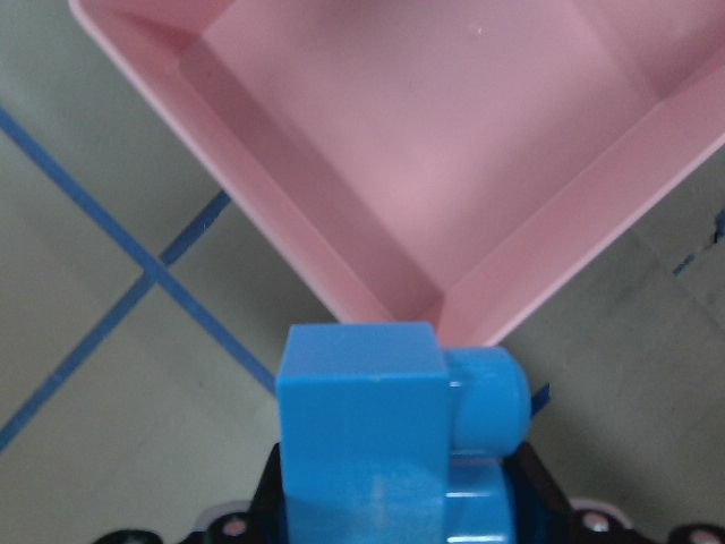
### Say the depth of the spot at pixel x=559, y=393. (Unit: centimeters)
35.4 centimeters.

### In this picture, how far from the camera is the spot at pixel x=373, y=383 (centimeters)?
11.8 centimeters.

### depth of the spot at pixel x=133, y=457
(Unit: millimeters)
355 millimeters.

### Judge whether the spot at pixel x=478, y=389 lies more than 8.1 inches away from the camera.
No.

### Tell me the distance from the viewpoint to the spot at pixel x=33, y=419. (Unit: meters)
0.351 meters.

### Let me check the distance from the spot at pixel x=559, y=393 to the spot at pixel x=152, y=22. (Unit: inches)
13.2 inches.

